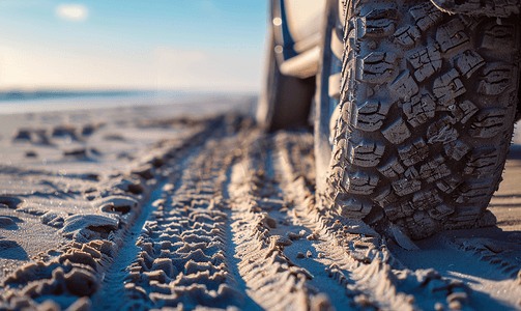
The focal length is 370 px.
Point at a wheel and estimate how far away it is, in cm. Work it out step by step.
Location: (283, 96)
Endpoints: (271, 31), (287, 126)
Apparent size = √((287 − 271)² + (126 − 31)²) = 96 px
Actual size ≈ 55.0 cm
Distance from the camera = focal length × actual size ÷ apparent size = 370 × 55.0 ÷ 96 = 212.0 cm
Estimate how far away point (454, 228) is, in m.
0.843
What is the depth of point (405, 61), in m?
0.749
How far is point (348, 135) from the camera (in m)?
0.813
